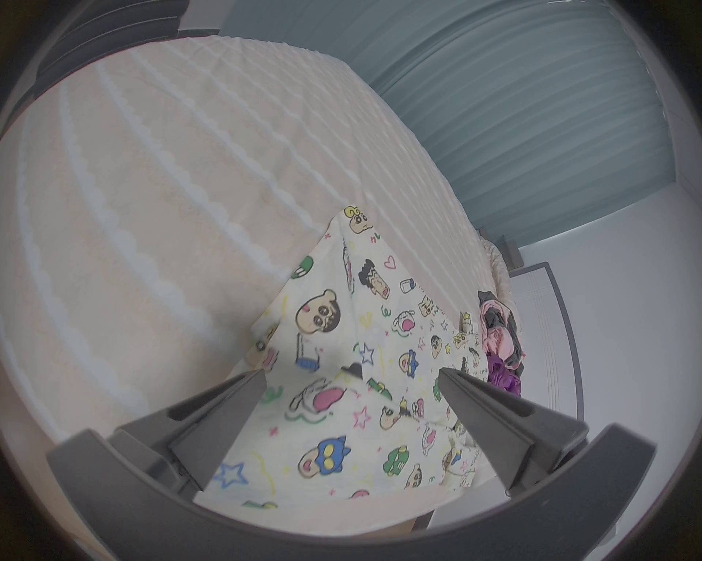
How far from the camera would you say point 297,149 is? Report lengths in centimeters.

24.1 cm

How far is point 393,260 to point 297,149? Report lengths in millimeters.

227 mm

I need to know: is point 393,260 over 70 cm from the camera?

no

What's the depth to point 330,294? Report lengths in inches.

7.7 in

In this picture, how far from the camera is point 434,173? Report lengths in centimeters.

80.8 cm

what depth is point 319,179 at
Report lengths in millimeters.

251 mm

